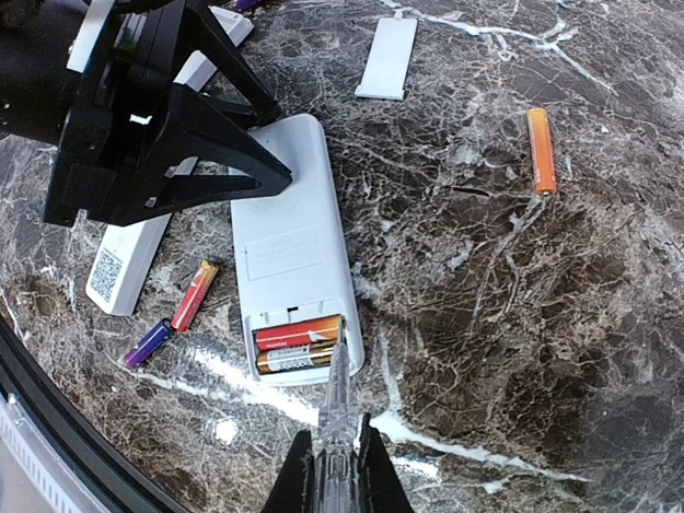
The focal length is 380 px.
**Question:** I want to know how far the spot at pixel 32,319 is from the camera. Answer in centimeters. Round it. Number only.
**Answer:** 26

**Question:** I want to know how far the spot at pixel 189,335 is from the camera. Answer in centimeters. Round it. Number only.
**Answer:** 20

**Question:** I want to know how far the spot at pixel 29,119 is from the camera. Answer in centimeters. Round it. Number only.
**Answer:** 9

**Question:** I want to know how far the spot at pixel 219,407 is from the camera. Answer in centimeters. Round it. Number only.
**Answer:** 19

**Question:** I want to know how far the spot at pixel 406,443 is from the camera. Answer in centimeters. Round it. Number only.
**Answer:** 16

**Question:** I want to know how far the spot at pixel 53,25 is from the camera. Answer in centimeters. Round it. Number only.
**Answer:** 8

